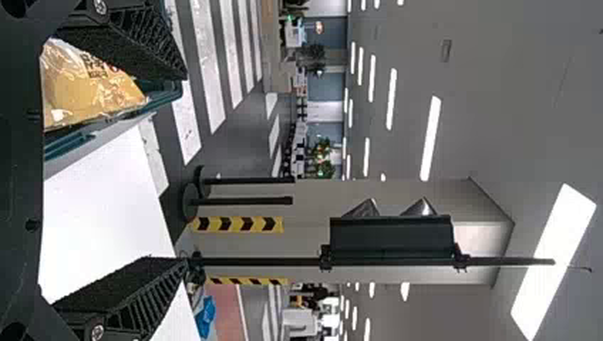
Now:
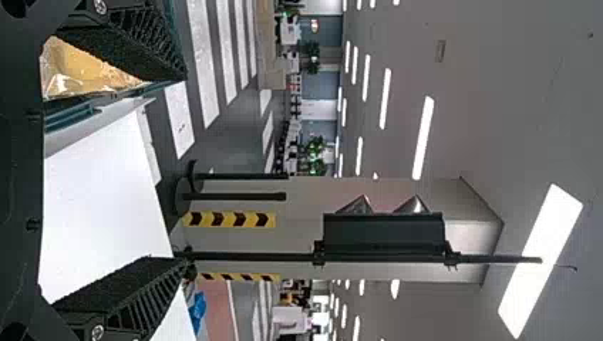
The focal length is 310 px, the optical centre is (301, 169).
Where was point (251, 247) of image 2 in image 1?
[258, 252]
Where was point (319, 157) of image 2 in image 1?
[326, 158]
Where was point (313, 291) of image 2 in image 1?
[323, 293]
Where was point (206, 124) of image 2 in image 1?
[213, 128]
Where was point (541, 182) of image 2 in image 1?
[551, 182]
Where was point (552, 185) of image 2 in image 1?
[564, 185]
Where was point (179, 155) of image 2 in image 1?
[186, 161]
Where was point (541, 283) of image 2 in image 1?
[554, 284]
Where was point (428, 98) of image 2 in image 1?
[435, 98]
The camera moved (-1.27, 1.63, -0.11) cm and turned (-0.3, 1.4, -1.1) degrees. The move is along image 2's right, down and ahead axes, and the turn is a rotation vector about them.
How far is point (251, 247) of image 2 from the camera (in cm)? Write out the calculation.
In image 1: (258, 252)
Lens distortion: small
Corrected for the turn = (258, 252) rotated by (0.3, -1.4, 1.1) degrees = (249, 250)
Parallax in y = 250 - 247 = 3 px, too small to triangulate
Depth by eye ~ 271.2 cm
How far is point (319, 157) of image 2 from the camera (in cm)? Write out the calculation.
In image 1: (326, 158)
Lens distortion: small
Corrected for the turn = (326, 158) rotated by (0.3, -1.4, 1.1) degrees = (319, 157)
Parallax in x = 319 - 319 = 0 px, too small to triangulate
Depth by eye ~ 1062.0 cm
